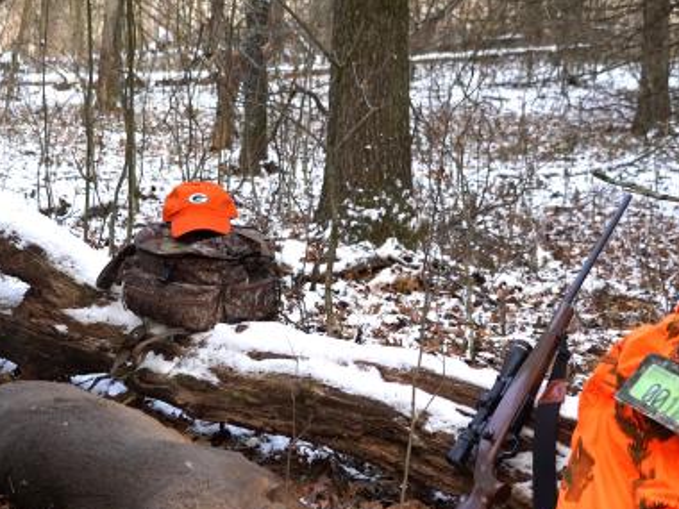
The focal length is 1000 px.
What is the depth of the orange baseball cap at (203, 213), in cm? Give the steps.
Endpoints: (162, 209), (236, 209)
True span ≈ 37.0 cm
Span in pixels = 236 − 162 = 74 px
Depth = focal length × true span ÷ span in pixels = 1000 × 37.0 ÷ 74 = 500.0 cm
